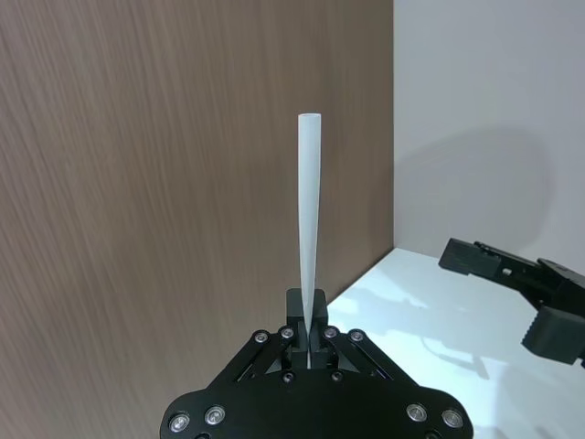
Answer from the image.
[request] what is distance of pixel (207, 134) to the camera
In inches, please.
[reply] Close to 15.1 in.
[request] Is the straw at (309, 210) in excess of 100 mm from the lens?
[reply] yes
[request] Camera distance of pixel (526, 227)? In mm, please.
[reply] About 598 mm from the camera.
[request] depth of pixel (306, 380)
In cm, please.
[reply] Its depth is about 11.2 cm.
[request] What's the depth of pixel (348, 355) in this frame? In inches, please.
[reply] Its depth is about 5.4 in.
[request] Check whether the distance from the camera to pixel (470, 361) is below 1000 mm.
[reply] yes
